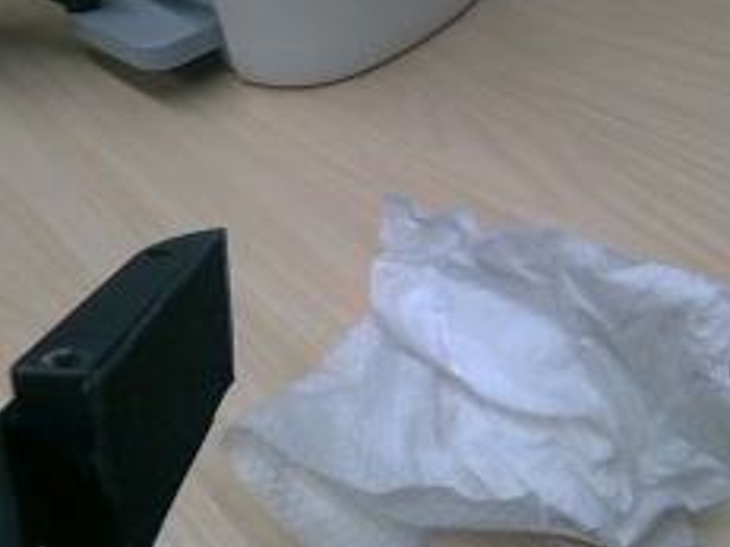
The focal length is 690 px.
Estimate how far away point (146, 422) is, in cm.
7.2
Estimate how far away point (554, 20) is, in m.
0.34
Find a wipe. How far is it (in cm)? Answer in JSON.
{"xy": [523, 403], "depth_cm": 16.2}
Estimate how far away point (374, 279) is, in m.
0.17
